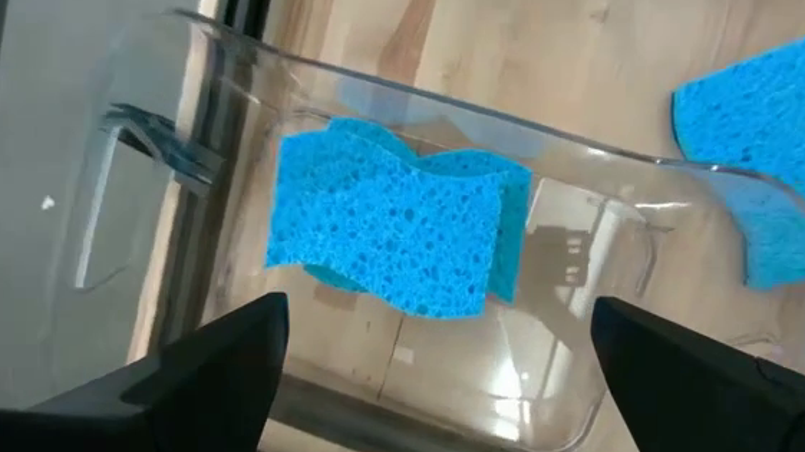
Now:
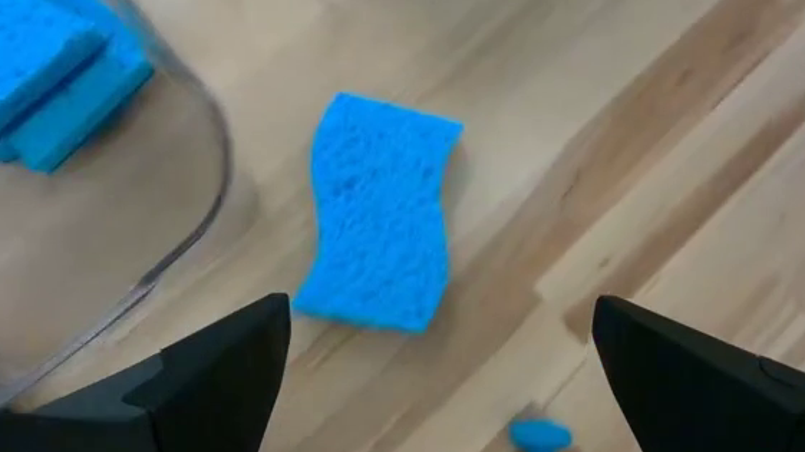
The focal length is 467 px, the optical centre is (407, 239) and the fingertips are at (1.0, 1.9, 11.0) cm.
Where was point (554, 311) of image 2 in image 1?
out of view
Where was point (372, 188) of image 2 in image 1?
[770, 147]
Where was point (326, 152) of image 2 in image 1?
[705, 142]
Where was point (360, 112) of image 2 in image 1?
[716, 89]
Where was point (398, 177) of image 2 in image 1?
[789, 121]
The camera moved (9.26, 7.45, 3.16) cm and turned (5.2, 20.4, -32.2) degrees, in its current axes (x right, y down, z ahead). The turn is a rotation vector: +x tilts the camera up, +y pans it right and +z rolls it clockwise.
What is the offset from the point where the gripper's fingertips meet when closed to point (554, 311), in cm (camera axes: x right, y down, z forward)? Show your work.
Same point in image 1: out of view, so can't triangulate
Depth by eye: about 24.7 cm
Right of the camera = (x - centre x) * depth / focal length = (554 - 407) * 24.7 / 467 = 7.8 cm
Down from the camera = (y - centre y) * depth / focal length = (311 - 239) * 24.7 / 467 = 3.8 cm
From the fingertips = (right, down, depth) - fingertips = (7.8, 3.8, 24.7) - (1.0, 1.9, 11.0) = (6.8, 1.9, 13.7) cm
Is that point where the fingertips would close? no
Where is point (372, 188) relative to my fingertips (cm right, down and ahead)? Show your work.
Same point in image 1: (770, 147)
Lens distortion: small
With the camera's turn undone = (770, 147) rotated by (-5.2, -20.4, 32.2) degrees = (545, 331)
Parallax in x = 545 - 372 = 173 px
Pixels from centre = 545 - 407 = 138 px
Depth = (focal length * move right - pixels from centre * move ahead) / parallax = (467 * 9.26 - 138 * 3.16) / 173 = (4324.42 - 436.08) / 173 = 3888.34 / 173 = 22.5 cm
Right of the camera = (x - centre x) * depth / focal length = (372 - 407) * 22.5 / 467 = -1.7 cm
Down from the camera = (y - centre y) * depth / focal length = (188 - 239) * 22.5 / 467 = -2.5 cm
From the fingertips = (right, down, depth) - fingertips = (-1.7, -2.5, 22.5) - (1.0, 1.9, 11.0) = (-2.7, -4.4, 11.5) cm
Is that point where the fingertips would close? no
